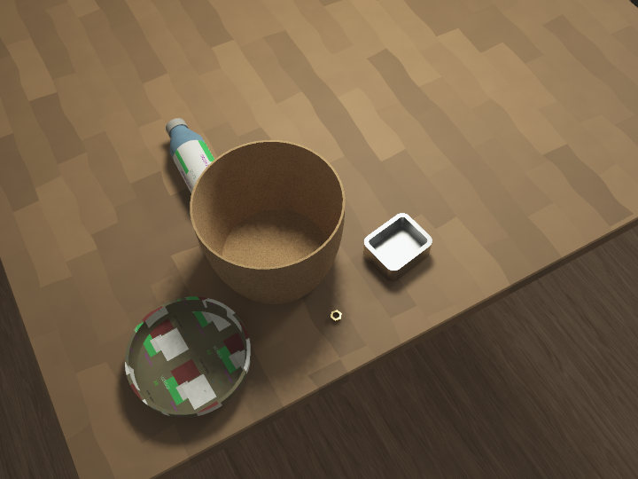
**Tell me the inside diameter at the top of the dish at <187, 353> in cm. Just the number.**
14.1

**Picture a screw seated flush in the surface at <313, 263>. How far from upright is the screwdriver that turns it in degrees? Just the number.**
89

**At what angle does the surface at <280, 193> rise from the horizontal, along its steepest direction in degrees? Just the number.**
76

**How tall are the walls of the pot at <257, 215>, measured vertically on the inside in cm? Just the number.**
12.5

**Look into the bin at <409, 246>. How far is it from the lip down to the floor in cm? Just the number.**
2.4

